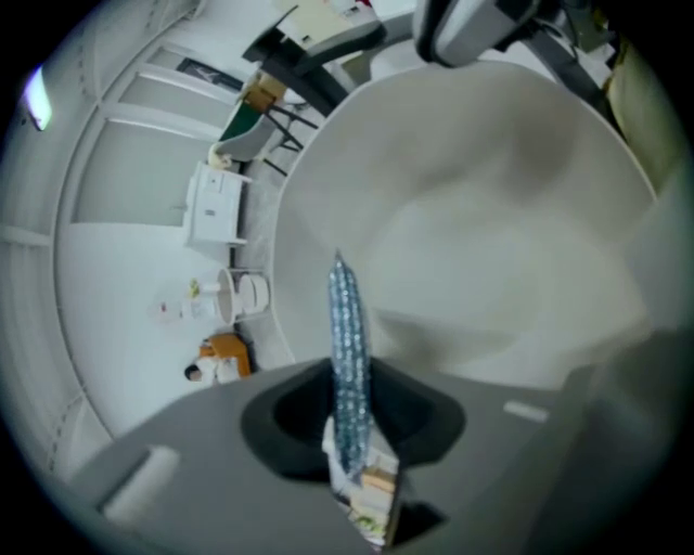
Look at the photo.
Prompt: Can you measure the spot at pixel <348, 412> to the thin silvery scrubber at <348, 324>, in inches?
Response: 2.4

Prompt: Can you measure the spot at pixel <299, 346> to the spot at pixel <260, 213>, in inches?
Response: 81.8

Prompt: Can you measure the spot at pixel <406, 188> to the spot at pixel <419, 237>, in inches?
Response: 2.3

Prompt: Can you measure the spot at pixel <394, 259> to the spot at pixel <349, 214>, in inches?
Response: 2.9

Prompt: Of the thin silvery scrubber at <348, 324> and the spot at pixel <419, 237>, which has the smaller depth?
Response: thin silvery scrubber at <348, 324>

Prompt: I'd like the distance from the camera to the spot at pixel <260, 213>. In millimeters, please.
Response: 1757

